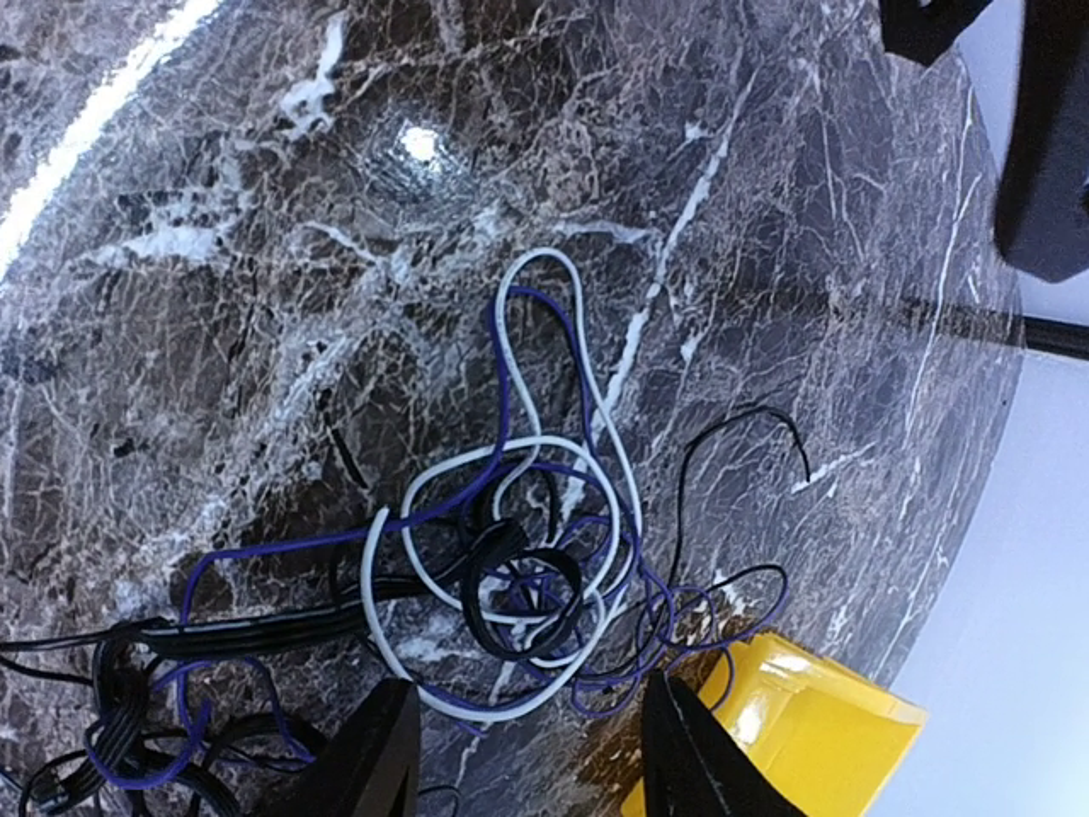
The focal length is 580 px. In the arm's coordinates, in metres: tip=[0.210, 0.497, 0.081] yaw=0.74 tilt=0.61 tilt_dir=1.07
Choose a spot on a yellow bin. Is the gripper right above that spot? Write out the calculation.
Yellow bin: at (826, 732)
Where the gripper would land: (396, 558)
Offset right in the picture ≈ 0.243 m
Offset up in the picture ≈ -0.204 m
Picture right, in the arm's axes = (cos(yaw), sin(yaw)) = (cos(0.74), sin(0.74)) = (0.738, 0.674)
Picture up, in the arm's axes = (-sin(yaw), cos(yaw)) = (-0.674, 0.738)
Move = offset right * picture right + offset up * picture up = 0.243 * (0.738, 0.674) + (-0.204) * (-0.674, 0.738) = (0.317, 0.013) m
New position = tip + move = (0.210, 0.497) + (0.317, 0.013) = (0.527, 0.510) m
Distance to move = sqrt(0.317^2 + 0.013^2) = 0.317 m
Lined up (within 0.02 m)? 0.317 >= 0.02, so no
